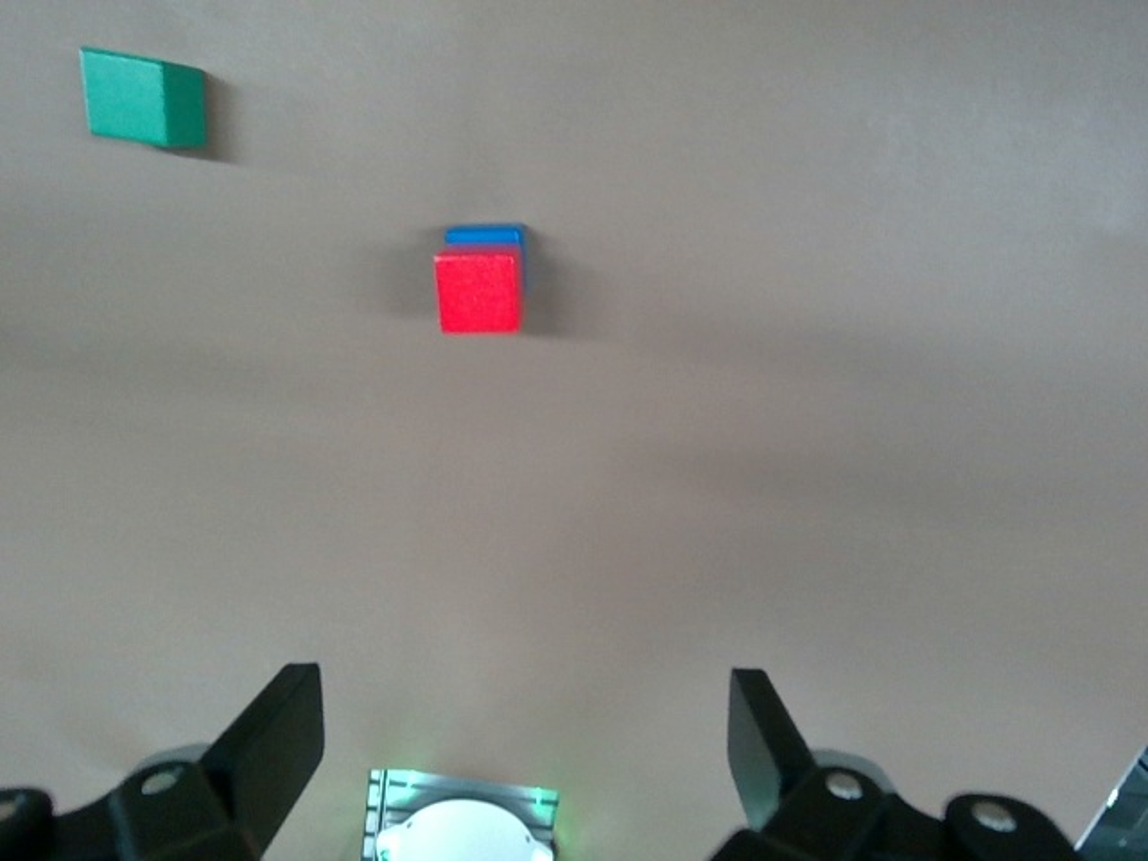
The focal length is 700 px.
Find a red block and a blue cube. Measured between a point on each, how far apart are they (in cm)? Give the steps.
Red block: pixel (478, 291), depth: about 42.7 cm
Blue cube: pixel (485, 235), depth: about 46.2 cm
Difference across the image: about 4.4 cm
Depth difference = 46.2 - 42.7 = 3.5 cm
Total distance = sqrt(difference across the image^2 + depth difference^2) = sqrt(4.4^2 + 3.5^2) = 5.6 cm
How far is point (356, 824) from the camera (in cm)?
73.0
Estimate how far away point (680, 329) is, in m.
0.537
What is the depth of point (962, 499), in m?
0.595
